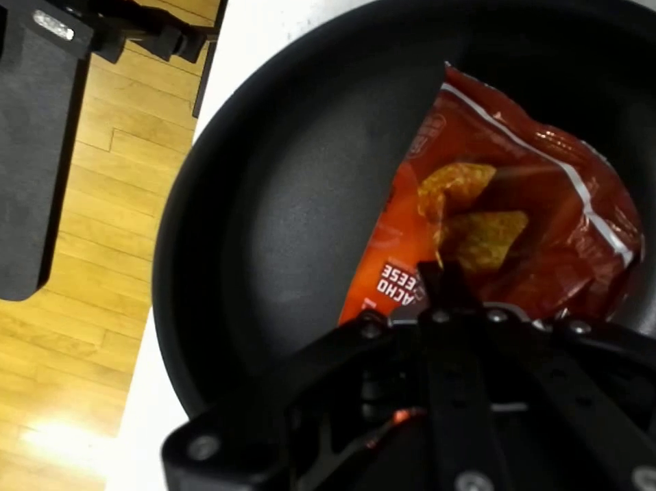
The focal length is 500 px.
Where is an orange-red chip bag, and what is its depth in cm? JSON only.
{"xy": [511, 204], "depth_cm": 16.8}
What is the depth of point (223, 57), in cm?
24.5
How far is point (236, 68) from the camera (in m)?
0.246
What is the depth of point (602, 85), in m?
0.217
